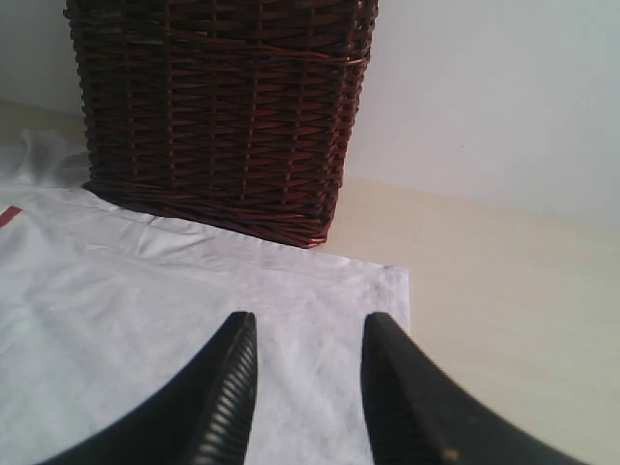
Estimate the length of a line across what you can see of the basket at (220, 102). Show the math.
Physical size ≈ 28.0 cm
Edges: (86, 123), (353, 123)
Size in pixels = 353 - 86 = 267 px
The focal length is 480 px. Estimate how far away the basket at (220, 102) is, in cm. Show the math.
Depth = focal length × physical size / size in pixels = 480 × 28.0 / 267 = 50.3 cm
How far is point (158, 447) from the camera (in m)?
0.063
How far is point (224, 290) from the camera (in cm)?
44.3
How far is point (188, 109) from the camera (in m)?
0.477
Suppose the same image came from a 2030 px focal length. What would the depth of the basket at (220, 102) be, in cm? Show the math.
Depth = focal length × physical size / size in pixels = 2030 × 28.0 / 267 = 212.9 cm
